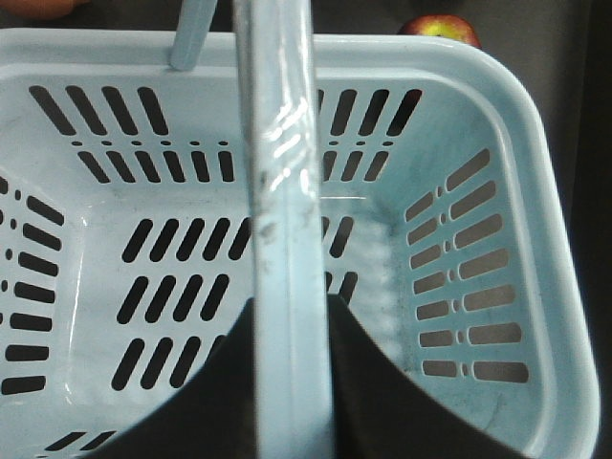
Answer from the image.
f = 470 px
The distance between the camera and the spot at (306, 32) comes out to 10 cm.
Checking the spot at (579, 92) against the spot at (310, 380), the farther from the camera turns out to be the spot at (579, 92).
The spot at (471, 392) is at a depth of 24 cm.
